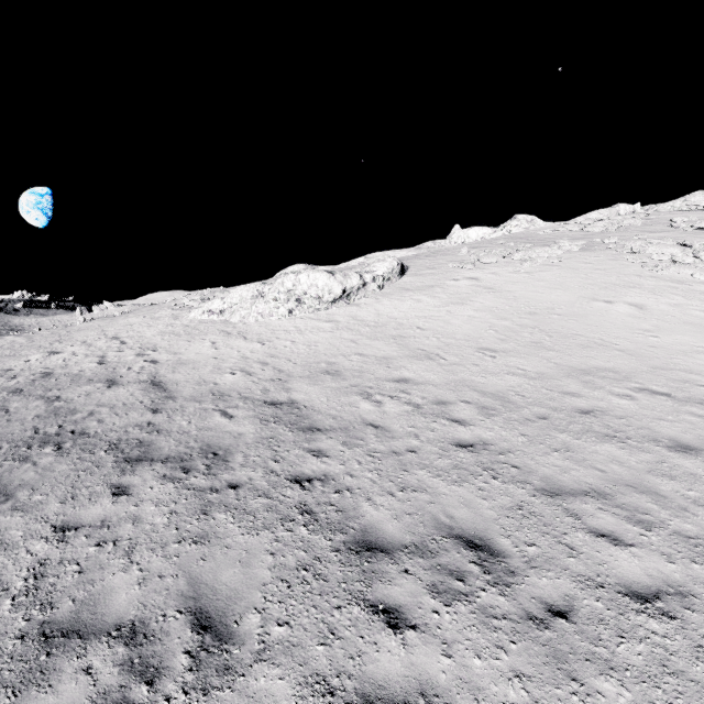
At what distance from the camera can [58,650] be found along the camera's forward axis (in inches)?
168

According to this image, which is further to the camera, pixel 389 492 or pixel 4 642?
pixel 389 492

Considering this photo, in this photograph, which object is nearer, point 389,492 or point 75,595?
point 75,595

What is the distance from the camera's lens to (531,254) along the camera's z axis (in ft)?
82.4

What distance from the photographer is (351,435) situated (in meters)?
9.29

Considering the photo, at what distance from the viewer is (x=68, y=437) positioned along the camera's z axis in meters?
9.48

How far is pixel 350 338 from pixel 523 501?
1176 centimetres

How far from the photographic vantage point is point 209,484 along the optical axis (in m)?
7.33

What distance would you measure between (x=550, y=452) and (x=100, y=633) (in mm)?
8967

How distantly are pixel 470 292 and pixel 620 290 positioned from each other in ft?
25.1

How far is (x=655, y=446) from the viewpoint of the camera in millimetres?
8547

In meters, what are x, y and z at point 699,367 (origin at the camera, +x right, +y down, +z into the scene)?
(12.01, 0.55, 12.18)

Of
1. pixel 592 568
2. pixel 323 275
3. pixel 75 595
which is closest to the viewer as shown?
pixel 75 595

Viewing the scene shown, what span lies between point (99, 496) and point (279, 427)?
416 cm

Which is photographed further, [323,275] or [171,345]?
[323,275]

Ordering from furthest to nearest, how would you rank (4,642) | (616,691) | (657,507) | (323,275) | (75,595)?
1. (323,275)
2. (657,507)
3. (75,595)
4. (4,642)
5. (616,691)

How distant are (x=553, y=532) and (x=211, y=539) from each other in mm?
5879

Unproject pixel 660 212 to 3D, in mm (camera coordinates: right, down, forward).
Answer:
(32570, -14688, 37156)

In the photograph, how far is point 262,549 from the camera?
5715 millimetres

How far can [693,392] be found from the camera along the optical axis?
10.8 metres

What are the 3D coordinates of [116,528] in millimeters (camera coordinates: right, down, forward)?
(-4132, 3092, 6164)

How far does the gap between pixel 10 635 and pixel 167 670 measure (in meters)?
2.21

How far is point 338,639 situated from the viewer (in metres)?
4.40
